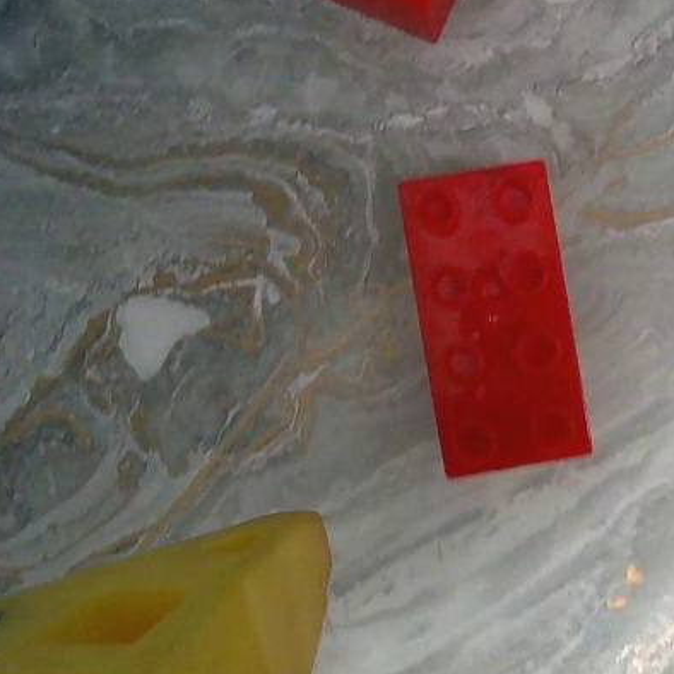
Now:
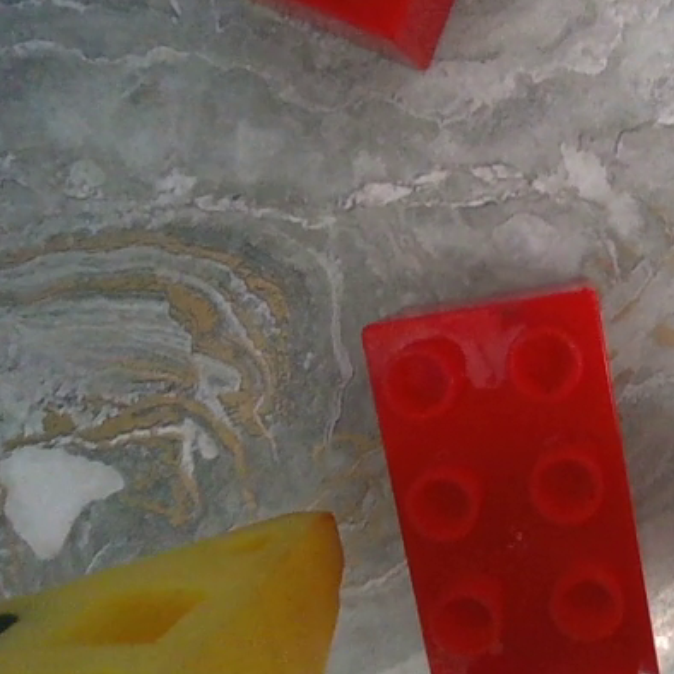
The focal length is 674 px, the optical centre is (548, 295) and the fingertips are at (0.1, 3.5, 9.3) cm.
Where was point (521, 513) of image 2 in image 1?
[497, 297]
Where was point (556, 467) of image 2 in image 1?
[520, 269]
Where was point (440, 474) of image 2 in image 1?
[446, 272]
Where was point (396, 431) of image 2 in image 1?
[418, 248]
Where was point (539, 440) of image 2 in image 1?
[509, 253]
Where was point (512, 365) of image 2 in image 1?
[493, 206]
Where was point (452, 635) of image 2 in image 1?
[450, 376]
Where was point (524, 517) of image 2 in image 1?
[499, 300]
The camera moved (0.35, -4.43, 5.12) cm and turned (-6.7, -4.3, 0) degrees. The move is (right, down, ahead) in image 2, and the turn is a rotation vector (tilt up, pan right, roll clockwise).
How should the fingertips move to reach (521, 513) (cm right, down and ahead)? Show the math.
Same point in image 1: (497, 297)
Lens distortion: small
Without the rotation = (497, 297) rotated by (6.7, 4.3, 0) degrees = (548, 218)
Parallax in y = 218 - 513 = -295 px
Pixels from centre = 218 - 295 = -77 px
Depth = (focal length * move down - pixels from centre * move ahead) / parallax = (674 * (-4.43) - (-77) * 5.12) / (-295) = (-2985.82 - (-394.24)) / (-295) = -2591.58 / (-295) = 8.8 cm
Right of the camera = (x - centre x) * depth / focal length = (521 - 548) * 8.8 / 674 = -0.4 cm
Down from the camera = (y - centre y) * depth / focal length = (513 - 295) * 8.8 / 674 = 2.8 cm
From the fingertips = (right, down, depth) - fingertips = (-0.4, 2.8, 8.8) - (0.1, 3.5, 9.3) = (-0.5, -0.7, -0.5) cm
Between the fingers? yes
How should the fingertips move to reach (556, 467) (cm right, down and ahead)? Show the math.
Same point in image 1: (520, 269)
Lens distortion: small
Without the rotation = (520, 269) rotated by (6.7, 4.3, 0) degrees = (571, 189)
Parallax in y = 189 - 467 = -278 px
Pixels from centre = 189 - 295 = -106 px
Depth = (focal length * move down - pixels from centre * move ahead) / parallax = (674 * (-4.43) - (-106) * 5.12) / (-278) = (-2985.82 - (-542.72)) / (-278) = -2443.1 / (-278) = 8.8 cm
Right of the camera = (x - centre x) * depth / focal length = (556 - 548) * 8.8 / 674 = 0.1 cm
Down from the camera = (y - centre y) * depth / focal length = (467 - 295) * 8.8 / 674 = 2.2 cm
From the fingertips = (right, down, depth) - fingertips = (0.1, 2.2, 8.8) - (0.1, 3.5, 9.3) = (0.0, -1.3, -0.5) cm
Between the fingers? maybe
